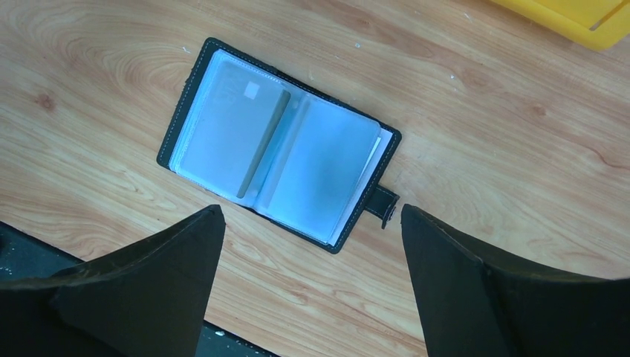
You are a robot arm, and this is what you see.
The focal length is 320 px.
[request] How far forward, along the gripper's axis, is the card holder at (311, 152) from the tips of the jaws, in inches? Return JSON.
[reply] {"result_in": 3.1}
